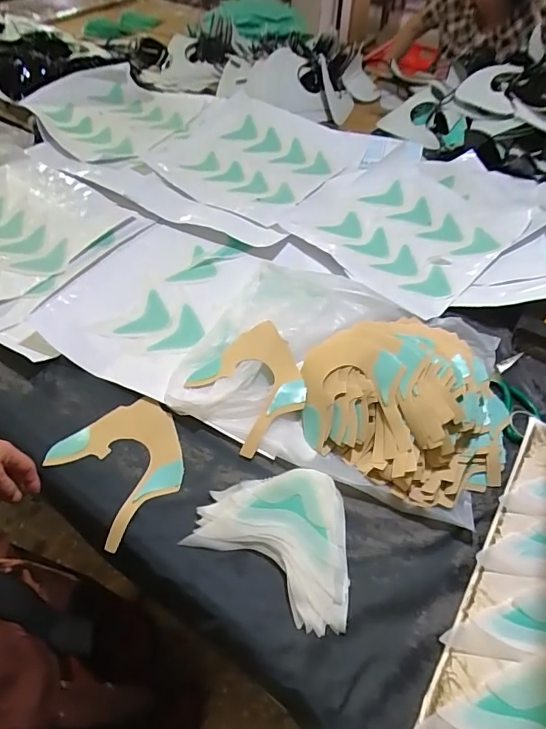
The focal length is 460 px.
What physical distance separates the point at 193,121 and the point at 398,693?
1310 millimetres

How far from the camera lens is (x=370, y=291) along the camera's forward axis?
811 mm

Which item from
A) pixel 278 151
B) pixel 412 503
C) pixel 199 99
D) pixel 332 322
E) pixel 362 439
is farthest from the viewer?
pixel 199 99

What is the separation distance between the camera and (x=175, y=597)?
0.554m

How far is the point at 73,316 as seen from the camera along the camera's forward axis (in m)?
0.789

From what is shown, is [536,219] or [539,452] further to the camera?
[536,219]

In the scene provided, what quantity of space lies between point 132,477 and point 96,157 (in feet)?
2.859

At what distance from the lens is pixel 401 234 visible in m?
0.963

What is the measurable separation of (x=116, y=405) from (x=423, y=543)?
476 mm

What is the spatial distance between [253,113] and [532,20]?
0.866m

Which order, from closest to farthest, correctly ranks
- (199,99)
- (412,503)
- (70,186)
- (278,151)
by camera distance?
(412,503)
(70,186)
(278,151)
(199,99)

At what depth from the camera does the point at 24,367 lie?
0.748m

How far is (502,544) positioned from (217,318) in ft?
1.841

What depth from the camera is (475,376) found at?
65.7 centimetres

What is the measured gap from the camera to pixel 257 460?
25.76 inches

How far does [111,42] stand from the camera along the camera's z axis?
1.597 m

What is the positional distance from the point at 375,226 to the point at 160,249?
17.87 inches

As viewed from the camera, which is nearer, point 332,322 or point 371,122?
point 332,322

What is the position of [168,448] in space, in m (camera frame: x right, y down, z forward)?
(-0.149, 0.120, 0.658)

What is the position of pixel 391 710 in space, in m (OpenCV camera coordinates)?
(0.123, 0.357, 0.477)

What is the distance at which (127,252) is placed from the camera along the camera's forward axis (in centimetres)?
94.0

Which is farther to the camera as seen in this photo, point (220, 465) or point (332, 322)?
point (332, 322)

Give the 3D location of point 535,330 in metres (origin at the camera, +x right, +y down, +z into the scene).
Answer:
(0.429, -0.056, 0.750)
